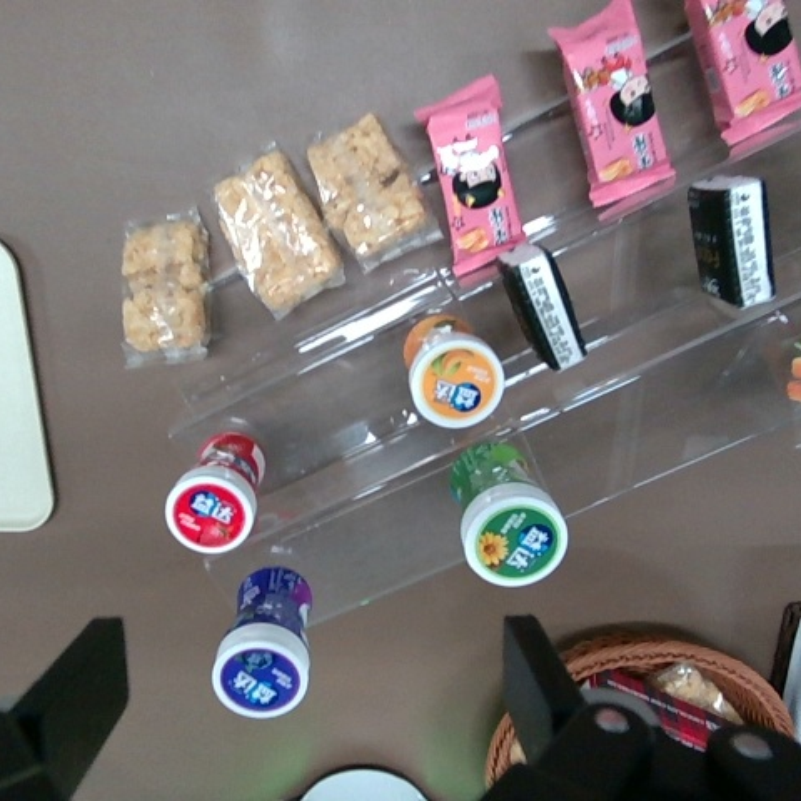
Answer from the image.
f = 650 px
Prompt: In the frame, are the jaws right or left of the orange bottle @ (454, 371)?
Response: left

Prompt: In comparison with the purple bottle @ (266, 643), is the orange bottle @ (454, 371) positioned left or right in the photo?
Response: right

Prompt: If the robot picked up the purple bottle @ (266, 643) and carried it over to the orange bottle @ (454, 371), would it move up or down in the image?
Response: up

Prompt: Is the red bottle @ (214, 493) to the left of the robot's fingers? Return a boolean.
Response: true

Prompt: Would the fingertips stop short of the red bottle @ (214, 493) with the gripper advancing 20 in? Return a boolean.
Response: false

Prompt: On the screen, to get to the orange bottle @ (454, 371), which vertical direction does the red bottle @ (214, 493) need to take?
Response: up

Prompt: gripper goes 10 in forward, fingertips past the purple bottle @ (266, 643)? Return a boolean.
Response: true

